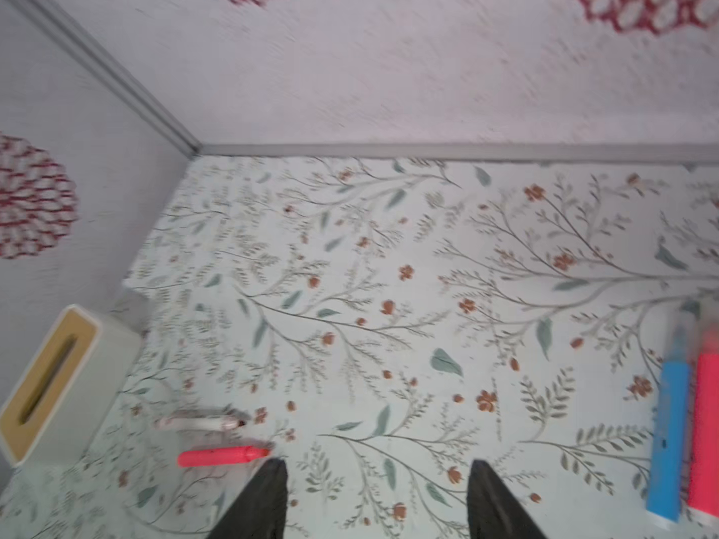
**A mislabeled point sits on the pink-red marker near 234,455 although it was supposed to mark the blue marker near 673,379. Is the mistake an offset to the left or right?
(1) right
(2) left**
2

**If the pink-red marker near 234,455 gets picked up only if it is not closer to the camera than the blue marker near 673,379, does the pink-red marker near 234,455 get picked up?
(1) yes
(2) no**
1

**With zero at the image's left edge, would a horizontal ruler reading at the blue marker near 673,379 exceed one at the pink-red marker near 234,455?
(1) no
(2) yes**
2

**If the only one of the blue marker near 673,379 and the pink-red marker near 234,455 left unmoved is the one nearest the lens, is the pink-red marker near 234,455 left unmoved?
(1) yes
(2) no**
2

